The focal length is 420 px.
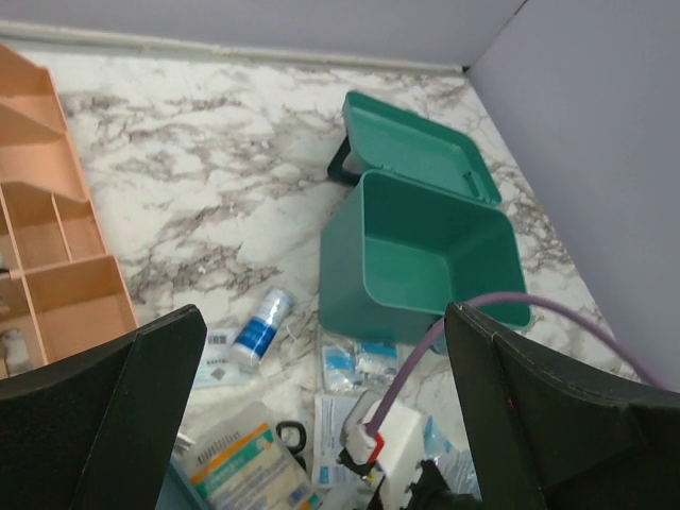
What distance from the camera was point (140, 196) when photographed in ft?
1.496

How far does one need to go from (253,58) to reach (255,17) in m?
0.055

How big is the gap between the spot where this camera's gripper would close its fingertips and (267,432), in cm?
28.2

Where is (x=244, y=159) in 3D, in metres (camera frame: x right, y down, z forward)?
(-0.128, -0.130, 0.537)

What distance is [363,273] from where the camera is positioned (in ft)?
1.271

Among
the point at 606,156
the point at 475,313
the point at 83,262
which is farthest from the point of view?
the point at 606,156

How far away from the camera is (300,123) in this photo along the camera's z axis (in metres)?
0.606

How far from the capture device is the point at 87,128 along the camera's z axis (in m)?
0.462

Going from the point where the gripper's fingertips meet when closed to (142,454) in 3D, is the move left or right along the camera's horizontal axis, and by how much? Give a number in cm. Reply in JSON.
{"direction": "left", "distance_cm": 4.3}

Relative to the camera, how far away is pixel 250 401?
0.417 meters

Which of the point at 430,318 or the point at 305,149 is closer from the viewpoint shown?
the point at 430,318

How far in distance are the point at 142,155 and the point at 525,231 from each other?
0.615m

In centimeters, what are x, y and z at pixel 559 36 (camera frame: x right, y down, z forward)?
(39.2, -40.7, 74.9)

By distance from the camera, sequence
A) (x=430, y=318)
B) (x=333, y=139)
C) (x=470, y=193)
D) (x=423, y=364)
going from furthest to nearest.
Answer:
(x=333, y=139) > (x=470, y=193) > (x=423, y=364) > (x=430, y=318)

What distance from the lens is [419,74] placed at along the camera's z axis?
0.798 metres

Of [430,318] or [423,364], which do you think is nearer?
[430,318]

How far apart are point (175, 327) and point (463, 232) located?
0.493m

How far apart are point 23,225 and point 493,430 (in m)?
0.433

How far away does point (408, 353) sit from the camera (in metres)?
0.503

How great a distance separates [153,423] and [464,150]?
0.604 meters

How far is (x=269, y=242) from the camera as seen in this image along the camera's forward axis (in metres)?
0.501

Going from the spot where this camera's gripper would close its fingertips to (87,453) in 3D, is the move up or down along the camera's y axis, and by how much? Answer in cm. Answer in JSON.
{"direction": "down", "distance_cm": 1.9}

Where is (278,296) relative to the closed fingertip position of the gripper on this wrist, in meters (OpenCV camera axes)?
(-0.062, 0.020, 0.293)

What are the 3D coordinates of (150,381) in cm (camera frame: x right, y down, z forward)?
(-5.0, 3.1, 10.7)

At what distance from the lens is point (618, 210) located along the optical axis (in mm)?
721

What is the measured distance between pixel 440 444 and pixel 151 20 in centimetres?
63.5
